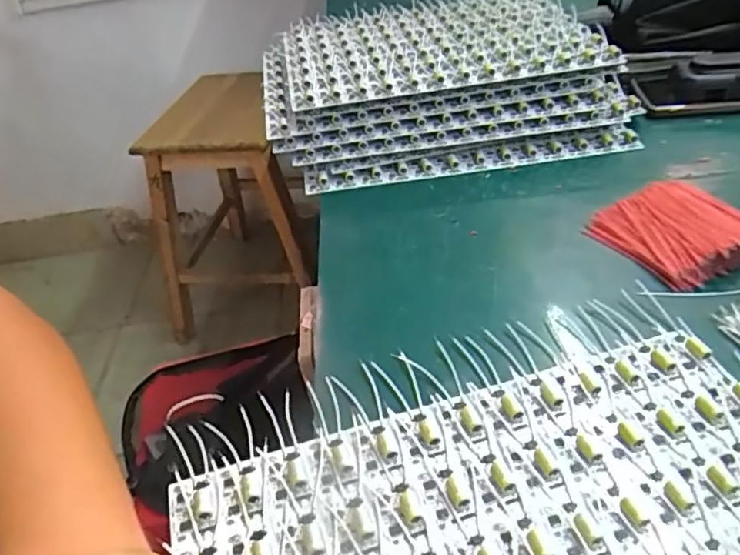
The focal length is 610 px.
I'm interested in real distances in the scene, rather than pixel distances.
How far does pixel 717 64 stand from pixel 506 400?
0.410 meters

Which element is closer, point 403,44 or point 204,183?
point 403,44

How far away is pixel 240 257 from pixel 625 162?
139.7 cm

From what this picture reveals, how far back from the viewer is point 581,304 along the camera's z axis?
0.374 metres

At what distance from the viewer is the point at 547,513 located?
0.890 ft

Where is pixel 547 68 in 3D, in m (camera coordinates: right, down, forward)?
(0.153, -0.180, 0.522)

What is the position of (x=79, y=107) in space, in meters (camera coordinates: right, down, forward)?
(-0.745, -0.437, 1.576)

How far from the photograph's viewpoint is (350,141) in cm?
51.9

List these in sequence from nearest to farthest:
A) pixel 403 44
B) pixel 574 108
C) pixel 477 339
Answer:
pixel 477 339 → pixel 574 108 → pixel 403 44

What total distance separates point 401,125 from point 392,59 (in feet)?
0.303

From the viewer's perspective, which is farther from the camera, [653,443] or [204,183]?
[204,183]

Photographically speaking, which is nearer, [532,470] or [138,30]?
[532,470]

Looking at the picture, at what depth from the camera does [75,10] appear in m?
1.428

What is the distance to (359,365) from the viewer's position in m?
0.347

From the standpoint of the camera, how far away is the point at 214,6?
1.294m

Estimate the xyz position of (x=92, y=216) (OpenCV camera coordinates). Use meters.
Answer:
(-0.788, -0.173, 1.745)

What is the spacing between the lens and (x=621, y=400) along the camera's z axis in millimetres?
316

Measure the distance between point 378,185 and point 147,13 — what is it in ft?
3.809

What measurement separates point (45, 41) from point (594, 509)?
1.641 m

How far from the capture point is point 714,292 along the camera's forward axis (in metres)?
0.369

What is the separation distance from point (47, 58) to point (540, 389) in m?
1.590

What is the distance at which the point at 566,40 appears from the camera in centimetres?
56.6

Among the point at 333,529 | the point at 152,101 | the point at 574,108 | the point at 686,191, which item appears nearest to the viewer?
the point at 333,529
